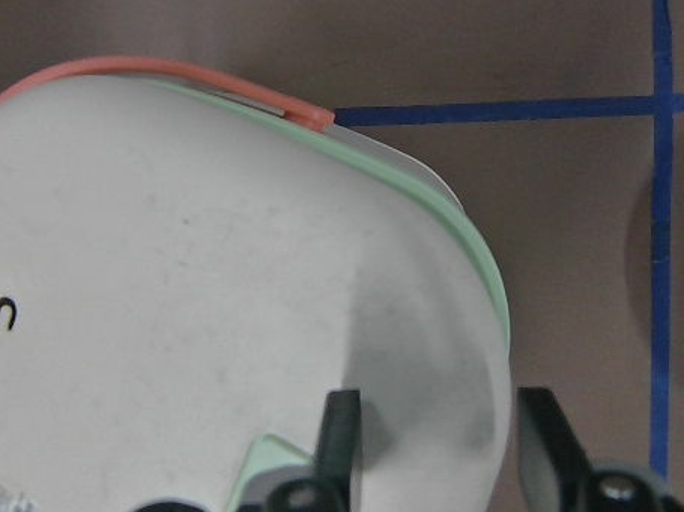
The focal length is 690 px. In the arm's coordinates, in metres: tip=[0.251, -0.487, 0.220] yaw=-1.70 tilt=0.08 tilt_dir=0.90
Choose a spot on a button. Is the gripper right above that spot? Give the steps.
Button: at (278, 467)
Going straight down, the gripper lands at: (439, 425)
Gap right in the image ≈ -0.040 m
Gap up in the image ≈ -0.012 m
Image right, in the arm's axes = (cos(yaw), sin(yaw)) = (cos(-1.70), sin(-1.70)) = (-0.129, -0.992)
Image up, in the arm's axes = (-sin(yaw), cos(yaw)) = (0.992, -0.129)
Move = gap right · image right + gap up · image up = -0.040 · (-0.129, -0.992) + (-0.012) · (0.992, -0.129) = (-0.007, 0.041) m
Target = tip + move = (0.251, -0.487) + (-0.007, 0.041) = (0.244, -0.446) m
Length of the move = √((-0.007)² + 0.041²) = 0.042 m
Lined up (within 0.02 m)? 0.042 ≥ 0.02, so no
